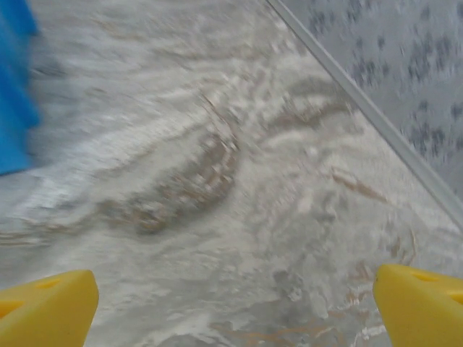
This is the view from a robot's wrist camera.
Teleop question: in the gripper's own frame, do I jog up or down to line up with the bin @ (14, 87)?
up
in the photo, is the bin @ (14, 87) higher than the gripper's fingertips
yes
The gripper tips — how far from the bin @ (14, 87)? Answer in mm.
213
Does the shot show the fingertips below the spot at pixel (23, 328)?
no
